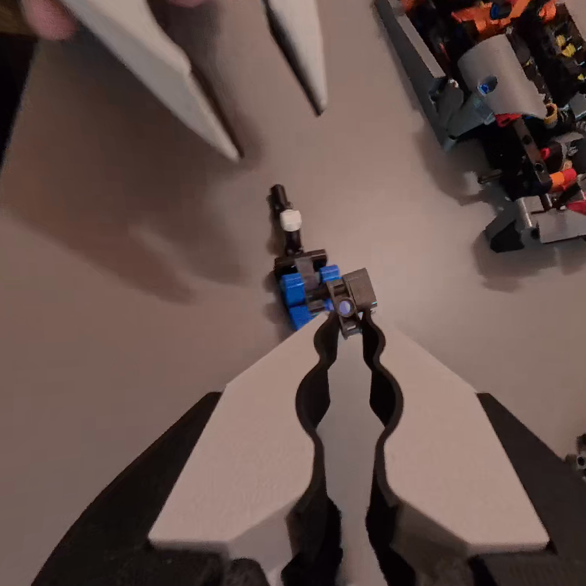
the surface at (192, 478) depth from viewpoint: 72mm
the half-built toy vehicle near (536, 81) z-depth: 212mm
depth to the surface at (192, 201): 213mm
